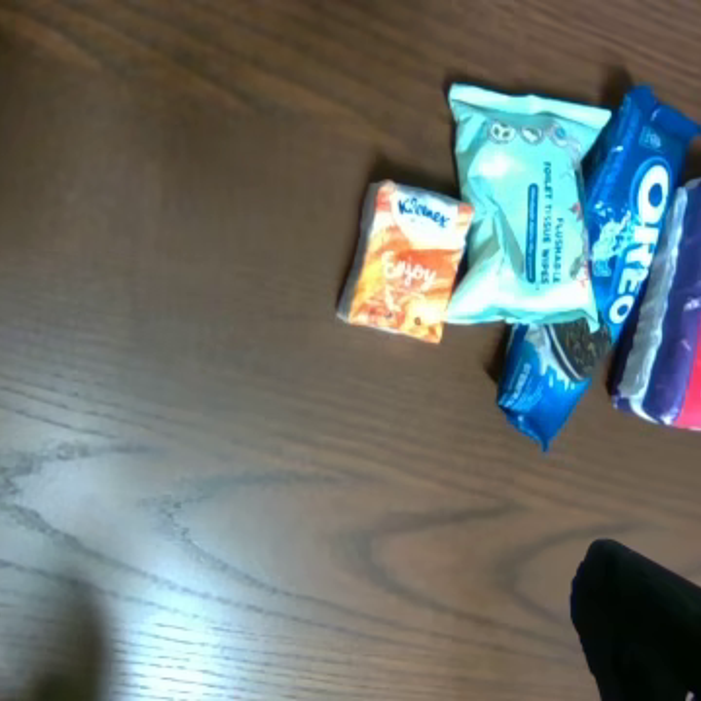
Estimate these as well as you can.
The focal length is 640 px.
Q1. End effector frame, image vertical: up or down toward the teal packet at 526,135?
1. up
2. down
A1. 1

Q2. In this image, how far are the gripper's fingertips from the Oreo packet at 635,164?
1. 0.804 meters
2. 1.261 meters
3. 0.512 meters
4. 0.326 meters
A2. 4

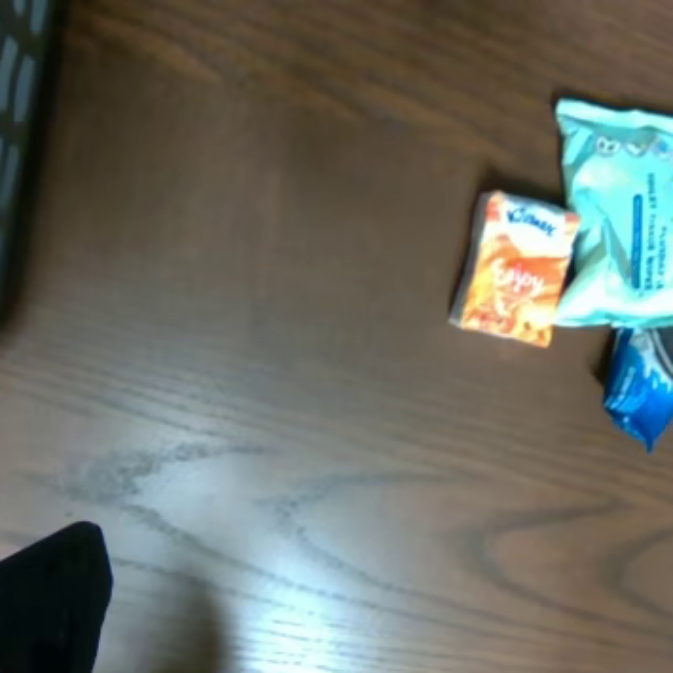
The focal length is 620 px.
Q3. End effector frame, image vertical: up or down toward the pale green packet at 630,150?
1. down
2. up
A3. 2

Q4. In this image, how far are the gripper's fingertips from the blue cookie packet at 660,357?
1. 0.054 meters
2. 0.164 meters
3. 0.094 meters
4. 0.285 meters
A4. 4

